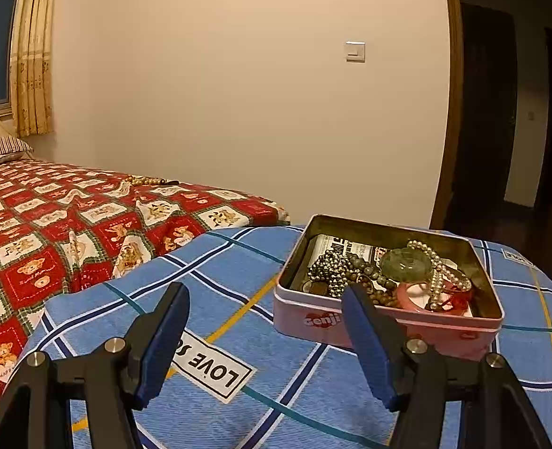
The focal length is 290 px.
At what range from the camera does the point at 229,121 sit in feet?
4.869

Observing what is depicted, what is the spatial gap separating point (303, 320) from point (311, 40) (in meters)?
1.341

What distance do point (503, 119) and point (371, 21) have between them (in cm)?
206.2

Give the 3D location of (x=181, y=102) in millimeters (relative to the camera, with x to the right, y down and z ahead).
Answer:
(-556, -724, 1549)

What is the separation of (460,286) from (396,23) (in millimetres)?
1255

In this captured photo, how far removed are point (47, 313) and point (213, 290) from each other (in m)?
0.165

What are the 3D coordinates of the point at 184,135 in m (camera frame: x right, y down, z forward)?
(-0.548, -0.532, 1.625)

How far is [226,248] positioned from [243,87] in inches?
50.26

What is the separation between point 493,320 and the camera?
0.567 ft

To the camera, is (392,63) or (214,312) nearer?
(214,312)

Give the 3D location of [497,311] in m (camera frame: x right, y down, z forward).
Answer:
(0.190, 0.076, 0.187)

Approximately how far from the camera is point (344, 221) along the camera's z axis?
342 mm

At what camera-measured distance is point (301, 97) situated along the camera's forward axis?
1.297m

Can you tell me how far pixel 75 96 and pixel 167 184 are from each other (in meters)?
1.857

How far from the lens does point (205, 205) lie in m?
0.515

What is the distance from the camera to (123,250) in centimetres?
33.0

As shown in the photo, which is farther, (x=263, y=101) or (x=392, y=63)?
(x=263, y=101)

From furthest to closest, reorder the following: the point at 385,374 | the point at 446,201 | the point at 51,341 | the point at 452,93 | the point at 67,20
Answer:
the point at 67,20 > the point at 446,201 > the point at 452,93 > the point at 51,341 > the point at 385,374

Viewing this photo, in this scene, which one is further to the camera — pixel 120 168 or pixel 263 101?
pixel 120 168

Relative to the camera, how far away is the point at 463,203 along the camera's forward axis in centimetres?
251.8

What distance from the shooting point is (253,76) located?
1.339 m

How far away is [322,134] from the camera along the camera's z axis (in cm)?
133.2

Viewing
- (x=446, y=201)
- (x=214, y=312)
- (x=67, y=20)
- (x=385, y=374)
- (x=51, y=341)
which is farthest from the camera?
(x=67, y=20)
